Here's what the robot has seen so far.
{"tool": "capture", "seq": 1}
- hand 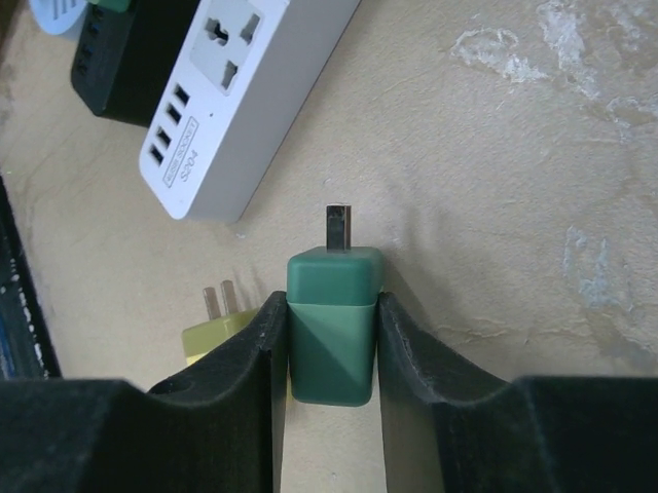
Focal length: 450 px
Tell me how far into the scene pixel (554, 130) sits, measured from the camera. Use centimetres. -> 13.4 cm
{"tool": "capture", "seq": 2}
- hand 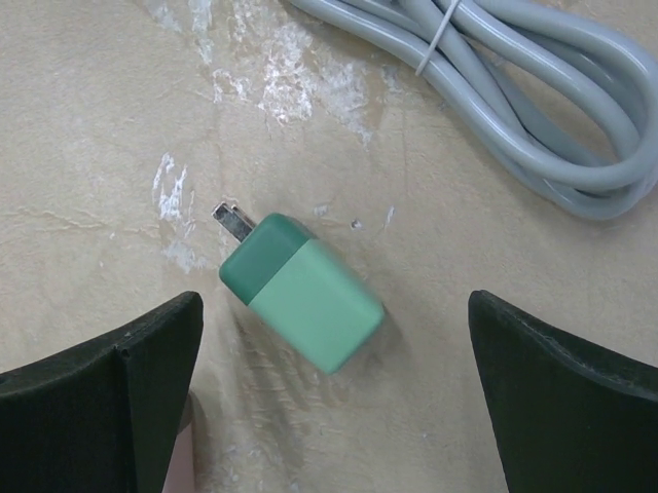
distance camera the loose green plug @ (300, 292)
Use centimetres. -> 12.5 cm
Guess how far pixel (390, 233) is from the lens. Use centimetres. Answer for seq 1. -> 17.0 cm
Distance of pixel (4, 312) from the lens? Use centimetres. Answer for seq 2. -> 17.9 cm
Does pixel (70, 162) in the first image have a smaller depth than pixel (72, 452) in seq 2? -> nope
